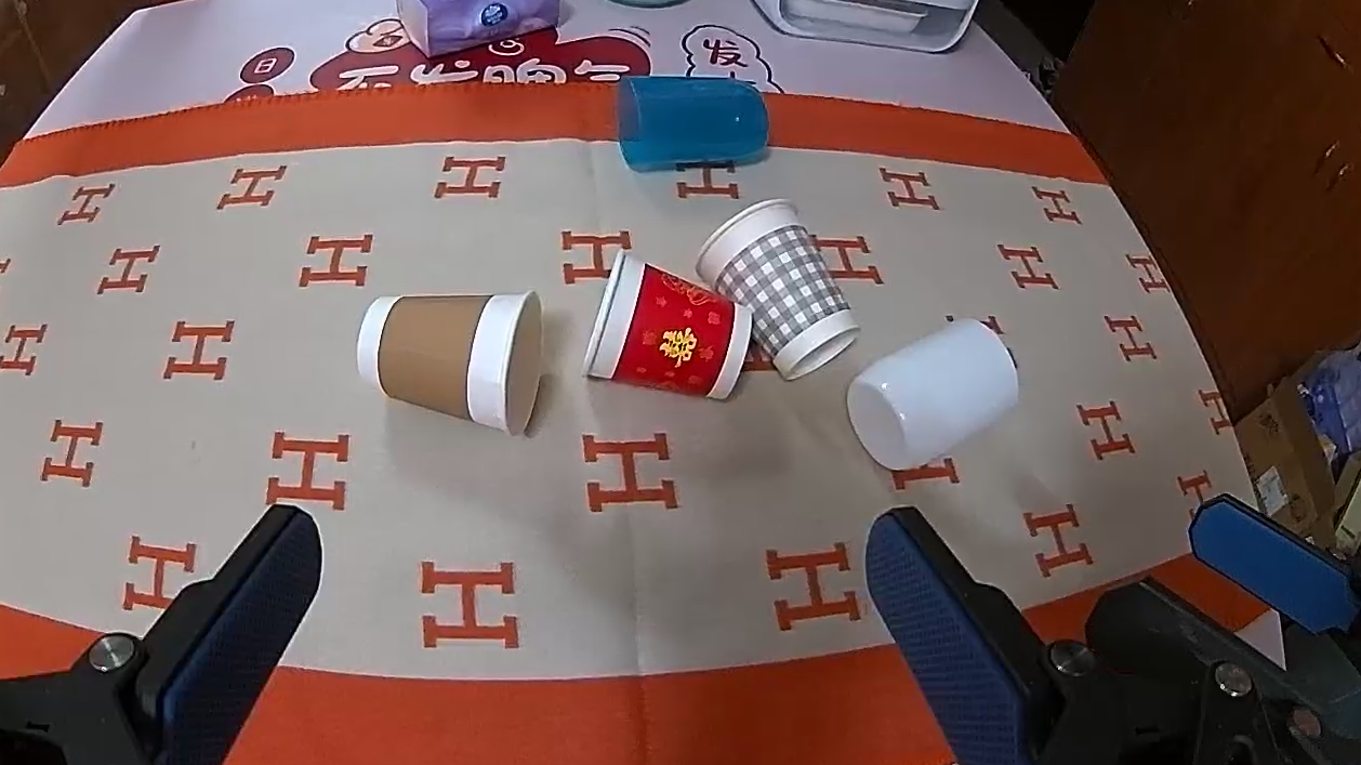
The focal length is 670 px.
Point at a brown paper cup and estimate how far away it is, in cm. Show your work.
Pixel: (465, 357)
Endpoints: (449, 295), (449, 414)
Apparent size = 414 - 295 = 119 px
True size ≈ 5.8 cm
Depth = focal length × true size / apparent size = 670 × 5.8 / 119 = 32.7 cm
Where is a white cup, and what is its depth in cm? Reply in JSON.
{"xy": [946, 386], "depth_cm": 31.8}
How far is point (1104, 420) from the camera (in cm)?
36.6
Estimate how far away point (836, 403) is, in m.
0.371
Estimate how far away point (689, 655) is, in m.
0.286
